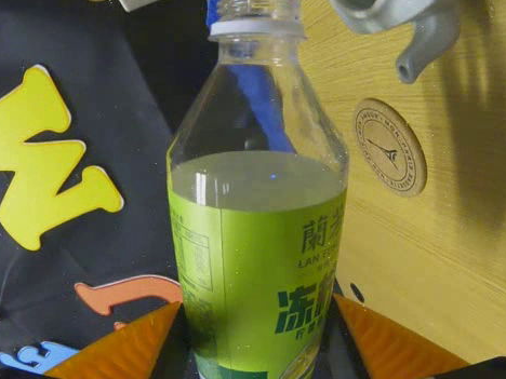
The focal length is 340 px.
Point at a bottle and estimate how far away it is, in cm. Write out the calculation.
Position in the image: (258, 156)
Endpoints: (169, 196), (344, 206)
Size in the image = sqrt((344 - 169)^2 + (206 - 196)^2) = 175 px
True size: about 5.1 cm
Depth = focal length * true size / size in the image = 340 * 5.1 / 175 = 9.9 cm
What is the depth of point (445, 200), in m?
0.24
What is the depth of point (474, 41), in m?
0.15
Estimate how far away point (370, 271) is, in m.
0.51
